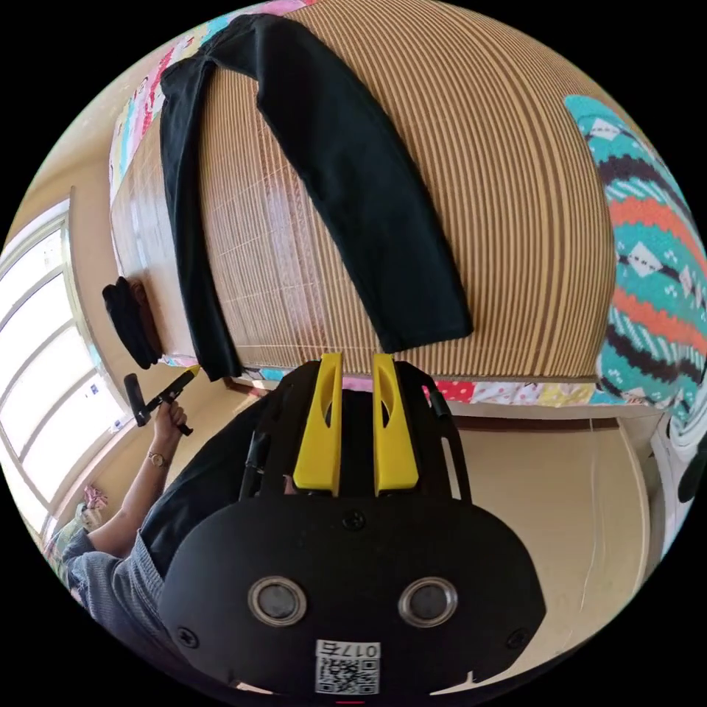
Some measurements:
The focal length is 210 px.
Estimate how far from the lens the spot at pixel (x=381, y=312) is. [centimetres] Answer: Approx. 25.4 centimetres
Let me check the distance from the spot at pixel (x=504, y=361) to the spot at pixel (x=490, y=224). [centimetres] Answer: Approx. 16.9 centimetres
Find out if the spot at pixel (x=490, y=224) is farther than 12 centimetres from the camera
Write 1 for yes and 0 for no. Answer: 1
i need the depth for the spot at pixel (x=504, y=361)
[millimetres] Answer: Approx. 231 millimetres
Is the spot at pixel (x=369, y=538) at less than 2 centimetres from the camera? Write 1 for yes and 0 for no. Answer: 0
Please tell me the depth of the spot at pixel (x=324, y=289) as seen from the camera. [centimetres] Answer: Approx. 27.1 centimetres
